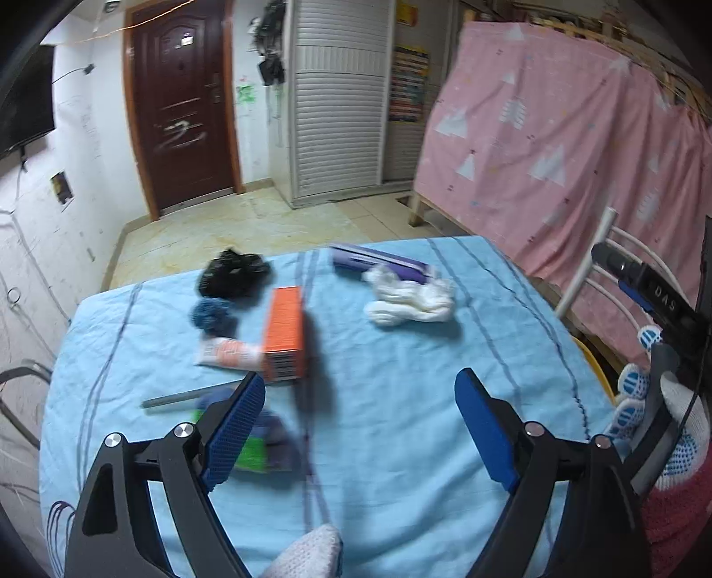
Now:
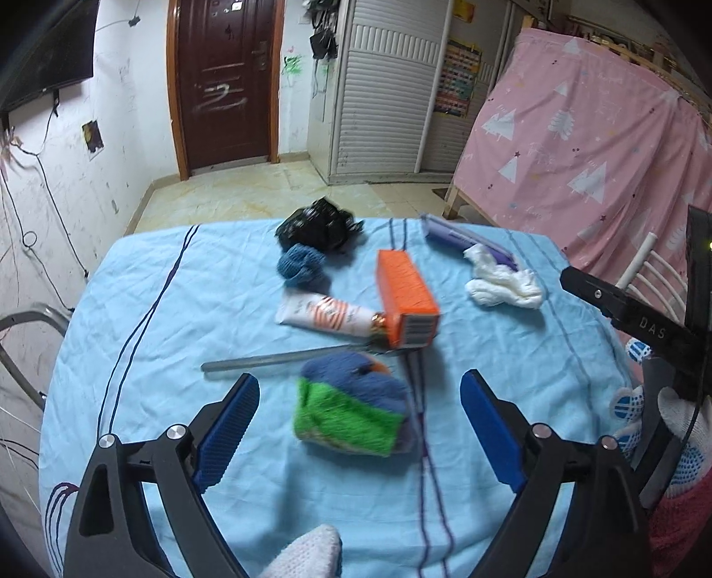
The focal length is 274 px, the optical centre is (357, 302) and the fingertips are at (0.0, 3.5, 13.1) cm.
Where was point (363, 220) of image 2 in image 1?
[271, 260]
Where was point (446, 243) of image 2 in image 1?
[351, 268]
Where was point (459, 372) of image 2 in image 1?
[350, 395]
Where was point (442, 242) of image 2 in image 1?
[347, 268]
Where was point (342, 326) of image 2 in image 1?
[239, 364]
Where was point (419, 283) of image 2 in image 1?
[294, 319]
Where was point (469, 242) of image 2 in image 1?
[372, 263]
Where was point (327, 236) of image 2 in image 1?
[231, 284]
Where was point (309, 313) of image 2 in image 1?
[216, 354]
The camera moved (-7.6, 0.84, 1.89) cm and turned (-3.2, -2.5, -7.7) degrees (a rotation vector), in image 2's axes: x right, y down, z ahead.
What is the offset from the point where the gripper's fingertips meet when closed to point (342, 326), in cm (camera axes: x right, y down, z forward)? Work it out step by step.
Same point in image 1: (239, 364)
Lens distortion: too large to triangulate
Depth by eye ≈ 17.8 cm
Right of the camera = (x - centre x) · depth / focal length = (342 - 357) · 17.8 / 274 = -1.0 cm
Down from the camera = (y - centre y) · depth / focal length = (326 - 302) · 17.8 / 274 = 1.6 cm
From the fingertips = (right, down, depth) - fingertips = (-1.0, 1.6, 17.8) - (0.0, 3.5, 13.1) = (-1.0, -1.9, 4.7) cm
Between the fingers? no
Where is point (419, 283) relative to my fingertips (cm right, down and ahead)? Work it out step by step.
Same point in image 1: (294, 319)
Lens distortion: small
With the camera's turn undone = (294, 319) rotated by (3.2, 2.5, 7.7) degrees = (306, 296)
Parallax in x = 306 - 419 = -113 px
Pixels from centre = 306 - 357 = -51 px
Depth = (focal length · move right - pixels from centre · move ahead) / parallax = (274 · (-7.6) - (-51) · 1.89) / (-113) = (-2082.4 - (-96.39)) / (-113) = -1986.01 / (-113) = 17.6 cm
Right of the camera = (x - centre x) · depth / focal length = (419 - 357) · 17.6 / 274 = 4.0 cm
Down from the camera = (y - centre y) · depth / focal length = (283 - 302) · 17.6 / 274 = -1.2 cm
From the fingertips = (right, down, depth) - fingertips = (4.0, -1.2, 17.6) - (0.0, 3.5, 13.1) = (4.0, -4.7, 4.5) cm
Between the fingers? no
